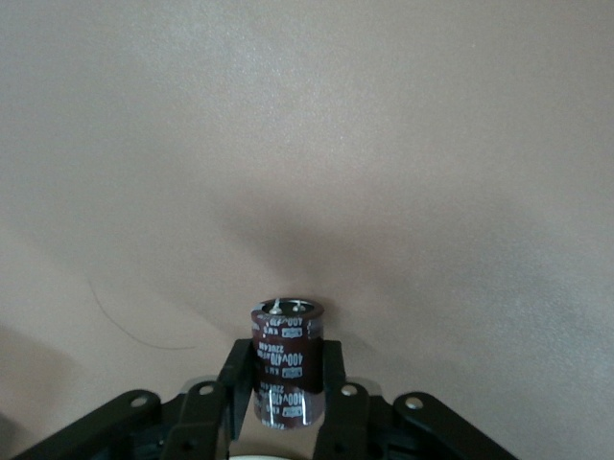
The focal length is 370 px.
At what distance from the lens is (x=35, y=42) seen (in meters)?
0.17

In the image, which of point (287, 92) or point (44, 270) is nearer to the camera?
point (287, 92)

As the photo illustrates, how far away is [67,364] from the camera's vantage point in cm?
19.9

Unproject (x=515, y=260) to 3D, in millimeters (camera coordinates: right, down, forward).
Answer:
(90, 11, 163)

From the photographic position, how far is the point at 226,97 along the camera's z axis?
165 mm

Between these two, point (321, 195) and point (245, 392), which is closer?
point (245, 392)

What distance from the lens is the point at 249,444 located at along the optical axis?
19.3cm

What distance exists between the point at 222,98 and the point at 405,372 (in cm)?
15.3

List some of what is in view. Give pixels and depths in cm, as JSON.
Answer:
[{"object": "electrolytic capacitor", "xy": [286, 349], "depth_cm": 14.1}]

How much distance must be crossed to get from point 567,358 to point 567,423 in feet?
0.10

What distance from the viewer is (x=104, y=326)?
0.631 ft

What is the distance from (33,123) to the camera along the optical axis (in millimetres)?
178

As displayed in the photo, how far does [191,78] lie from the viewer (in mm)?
166

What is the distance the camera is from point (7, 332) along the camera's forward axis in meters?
0.20

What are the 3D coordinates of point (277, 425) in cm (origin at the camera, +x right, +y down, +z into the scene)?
(-1.3, 7.4, 14.3)

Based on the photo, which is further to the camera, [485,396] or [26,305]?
[26,305]

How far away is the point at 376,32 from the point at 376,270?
0.10m

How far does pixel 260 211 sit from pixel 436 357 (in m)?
0.11
